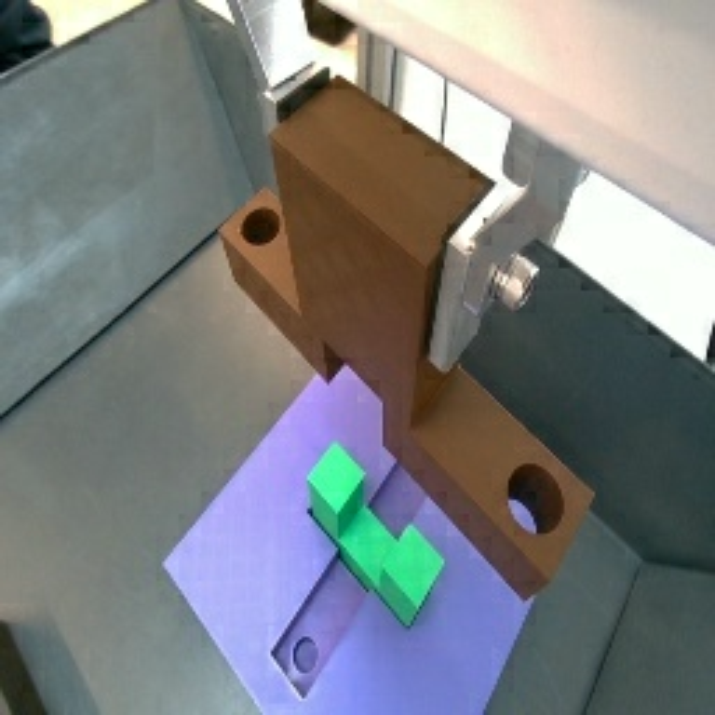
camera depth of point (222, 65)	20.5 inches
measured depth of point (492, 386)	17.4 inches
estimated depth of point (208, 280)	20.7 inches
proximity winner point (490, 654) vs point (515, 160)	point (515, 160)
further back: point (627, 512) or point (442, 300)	point (627, 512)
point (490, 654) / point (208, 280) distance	16.4 inches
